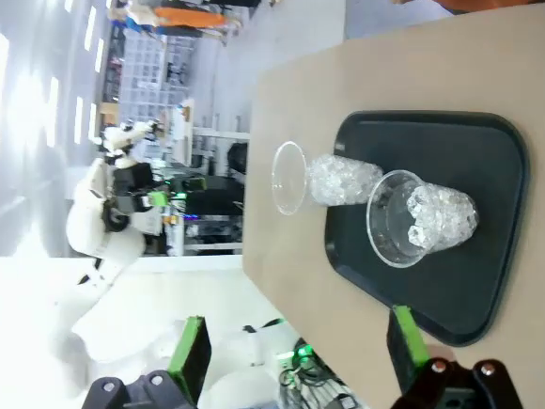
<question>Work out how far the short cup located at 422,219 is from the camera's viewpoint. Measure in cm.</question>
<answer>From the lens, the short cup located at 422,219 is about 31.3 centimeters away.</answer>
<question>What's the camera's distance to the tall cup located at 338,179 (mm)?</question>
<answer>From the lens, the tall cup located at 338,179 is about 414 millimeters away.</answer>
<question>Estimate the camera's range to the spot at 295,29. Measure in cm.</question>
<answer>From where the picture was taken, the spot at 295,29 is about 265.5 centimeters away.</answer>
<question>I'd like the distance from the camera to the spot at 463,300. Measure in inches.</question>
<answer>In camera coordinates, the spot at 463,300 has a depth of 14.0 inches.</answer>
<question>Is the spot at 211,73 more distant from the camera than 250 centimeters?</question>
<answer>yes</answer>
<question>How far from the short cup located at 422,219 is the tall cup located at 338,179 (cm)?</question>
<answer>The straight-line distance between the tall cup located at 338,179 and the short cup located at 422,219 is 12.8 centimeters.</answer>
